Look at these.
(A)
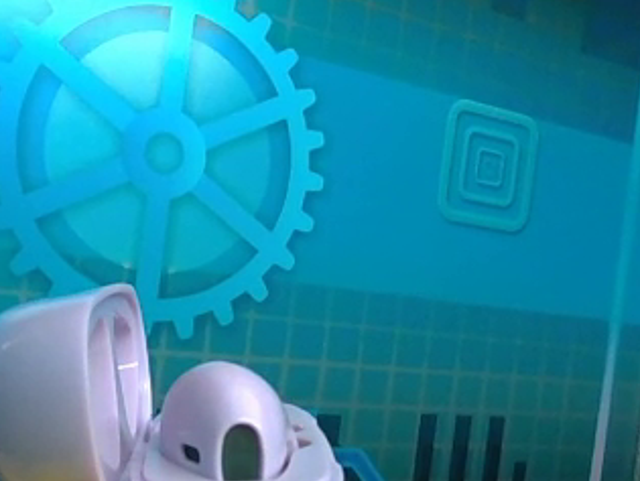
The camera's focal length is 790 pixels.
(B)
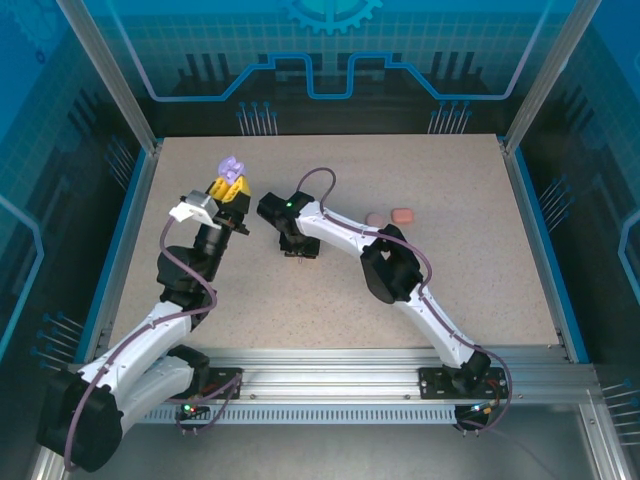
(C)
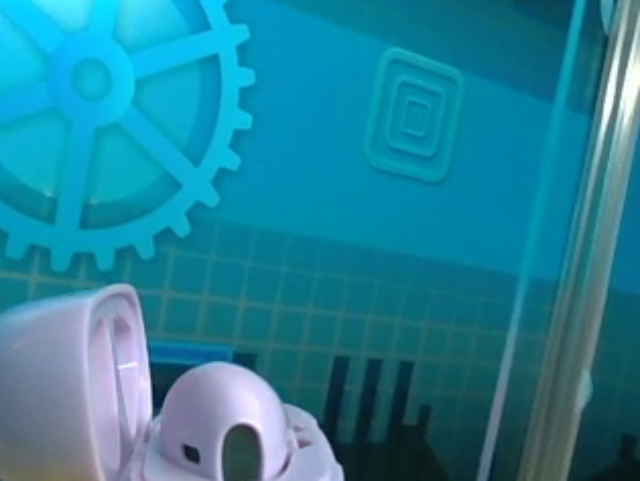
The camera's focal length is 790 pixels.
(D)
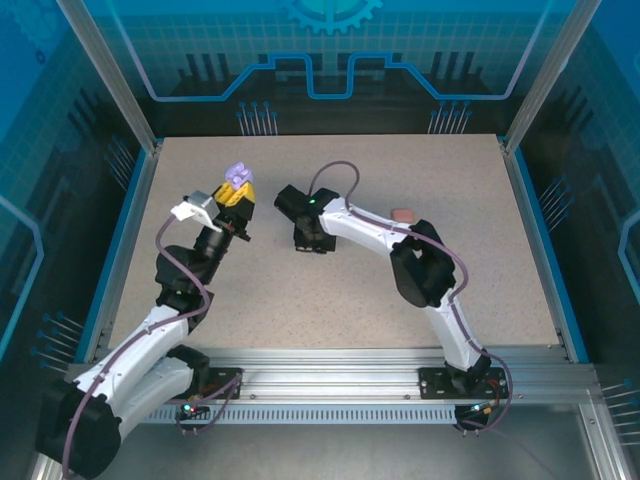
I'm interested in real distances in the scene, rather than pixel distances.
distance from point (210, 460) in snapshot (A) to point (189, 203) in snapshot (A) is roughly five hundred sixty millimetres
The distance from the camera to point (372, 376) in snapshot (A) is seven hundred twenty millimetres.
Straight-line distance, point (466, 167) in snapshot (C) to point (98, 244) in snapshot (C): four hundred six millimetres.
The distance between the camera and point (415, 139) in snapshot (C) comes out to seven hundred ninety-two millimetres.
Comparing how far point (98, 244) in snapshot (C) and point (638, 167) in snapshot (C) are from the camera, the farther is point (638, 167) in snapshot (C).
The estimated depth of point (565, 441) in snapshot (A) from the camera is eight hundred fifty-three millimetres.
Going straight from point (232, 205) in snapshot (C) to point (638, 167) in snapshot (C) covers five hundred millimetres.
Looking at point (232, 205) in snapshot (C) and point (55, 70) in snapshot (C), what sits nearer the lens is point (55, 70) in snapshot (C).
